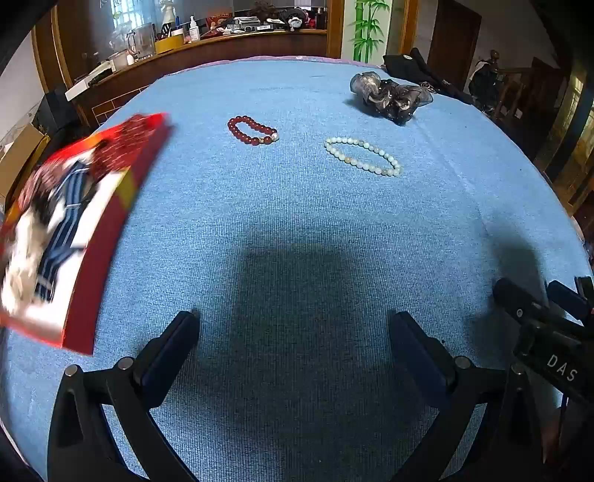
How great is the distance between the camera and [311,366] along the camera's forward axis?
0.100 metres

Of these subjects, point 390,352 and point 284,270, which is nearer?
point 390,352

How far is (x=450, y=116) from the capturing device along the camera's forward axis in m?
0.288

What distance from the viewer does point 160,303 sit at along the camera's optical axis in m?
0.115

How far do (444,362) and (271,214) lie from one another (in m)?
0.130

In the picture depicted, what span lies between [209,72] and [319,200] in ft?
1.653

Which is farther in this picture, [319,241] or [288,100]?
[288,100]

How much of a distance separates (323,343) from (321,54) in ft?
2.719

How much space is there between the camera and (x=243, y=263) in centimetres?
13.1

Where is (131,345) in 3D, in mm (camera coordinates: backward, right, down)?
(-99, -96, 57)

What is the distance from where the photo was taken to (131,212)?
154 millimetres

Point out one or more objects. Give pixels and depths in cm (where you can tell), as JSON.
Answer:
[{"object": "dark sheer scrunchie", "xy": [390, 95], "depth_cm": 21.4}, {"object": "pale green-white bead bracelet", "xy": [363, 156]}, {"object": "wooden counter", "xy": [208, 48]}, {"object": "dark red bead bracelet", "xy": [253, 130]}, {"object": "red box", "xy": [80, 223]}]

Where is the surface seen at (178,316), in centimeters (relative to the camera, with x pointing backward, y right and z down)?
(-9.6, -5.6, 3.3)

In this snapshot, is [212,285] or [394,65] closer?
[212,285]

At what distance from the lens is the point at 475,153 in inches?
8.62

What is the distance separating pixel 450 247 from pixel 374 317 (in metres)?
0.083

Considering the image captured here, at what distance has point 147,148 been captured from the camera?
6.61 inches

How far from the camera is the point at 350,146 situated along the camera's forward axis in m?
0.199
